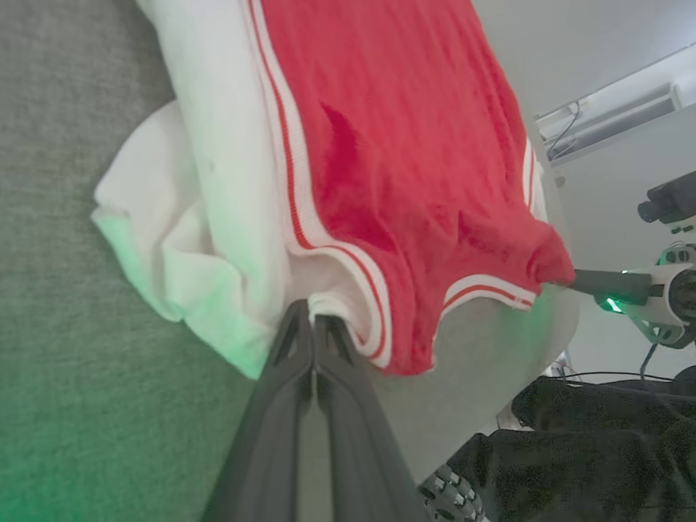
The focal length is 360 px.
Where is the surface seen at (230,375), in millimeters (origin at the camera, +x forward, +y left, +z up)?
(115, 39, -38)

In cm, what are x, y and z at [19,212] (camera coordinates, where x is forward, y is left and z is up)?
(7.7, 8.0, 1.2)

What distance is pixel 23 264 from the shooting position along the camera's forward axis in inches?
3.04

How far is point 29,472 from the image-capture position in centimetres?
7.5

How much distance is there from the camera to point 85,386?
0.280ft

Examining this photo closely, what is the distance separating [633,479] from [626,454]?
3.3cm

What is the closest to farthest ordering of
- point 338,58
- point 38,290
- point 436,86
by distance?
point 38,290 < point 338,58 < point 436,86

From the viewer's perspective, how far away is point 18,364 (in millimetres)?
75

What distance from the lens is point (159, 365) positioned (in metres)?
0.099

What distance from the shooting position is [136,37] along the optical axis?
4.00 inches

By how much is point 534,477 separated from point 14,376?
658 mm

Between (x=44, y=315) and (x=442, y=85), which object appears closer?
(x=44, y=315)

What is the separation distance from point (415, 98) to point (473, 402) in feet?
0.621

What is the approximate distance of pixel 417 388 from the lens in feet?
0.626

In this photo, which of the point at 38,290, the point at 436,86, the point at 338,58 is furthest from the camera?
the point at 436,86

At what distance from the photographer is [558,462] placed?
55.1 cm

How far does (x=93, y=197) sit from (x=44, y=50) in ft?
0.136

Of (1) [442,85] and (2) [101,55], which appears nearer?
(2) [101,55]

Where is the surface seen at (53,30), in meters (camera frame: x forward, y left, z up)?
(0.085, 0.080, 0.063)

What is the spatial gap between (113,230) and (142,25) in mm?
69

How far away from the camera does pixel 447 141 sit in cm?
21.5

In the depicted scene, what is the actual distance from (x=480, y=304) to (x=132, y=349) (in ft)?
0.710

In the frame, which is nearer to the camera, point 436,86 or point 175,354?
point 175,354
